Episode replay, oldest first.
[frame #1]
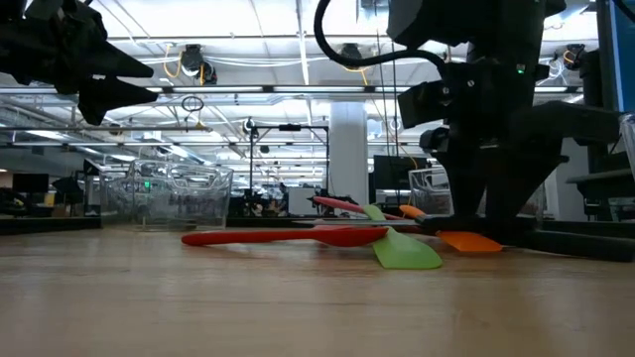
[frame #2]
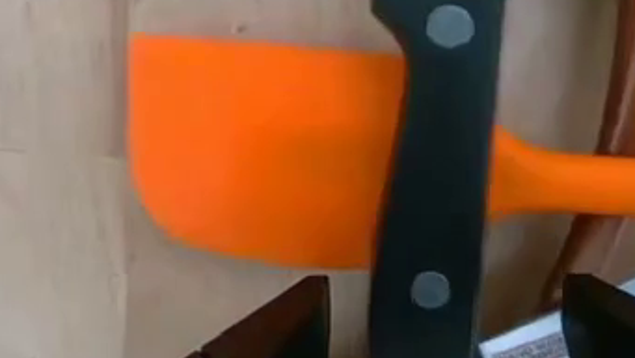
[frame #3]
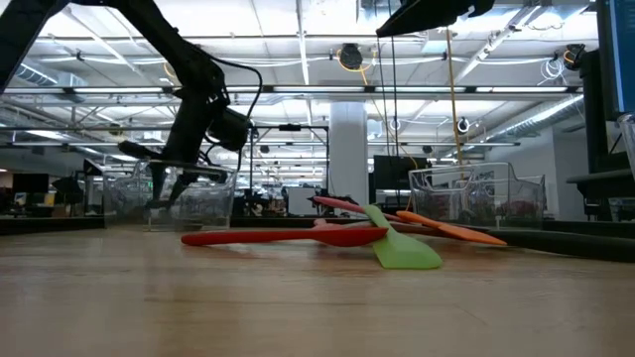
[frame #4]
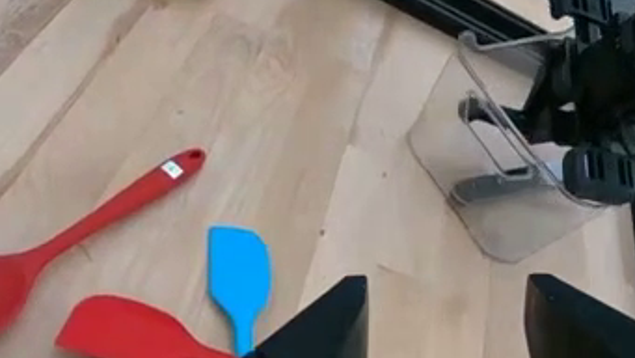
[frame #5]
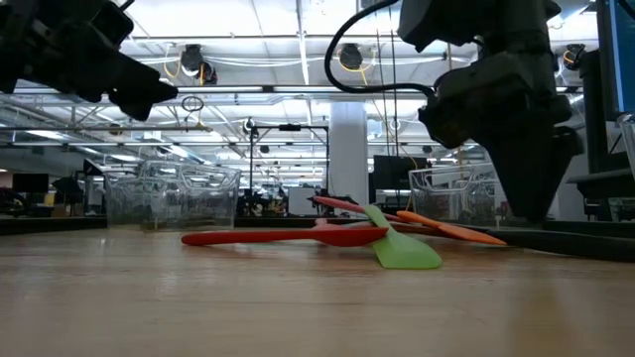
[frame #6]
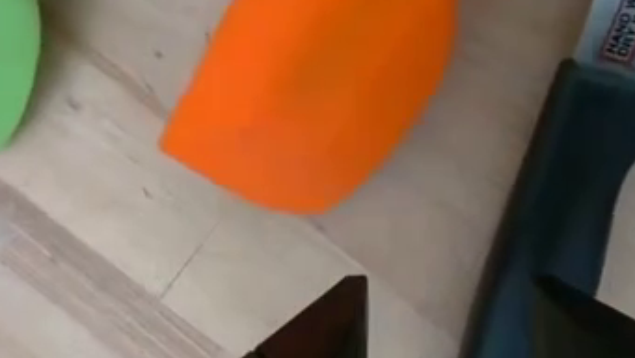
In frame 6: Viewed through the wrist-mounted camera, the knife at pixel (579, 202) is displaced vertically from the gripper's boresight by 1.6 cm up.
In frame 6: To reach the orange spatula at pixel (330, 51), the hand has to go left.
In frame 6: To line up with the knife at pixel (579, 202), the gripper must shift right.
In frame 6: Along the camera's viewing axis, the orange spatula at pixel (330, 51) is 10.4 cm out.
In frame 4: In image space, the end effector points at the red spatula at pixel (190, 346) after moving down.
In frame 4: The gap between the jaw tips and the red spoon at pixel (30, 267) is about 29.2 cm.
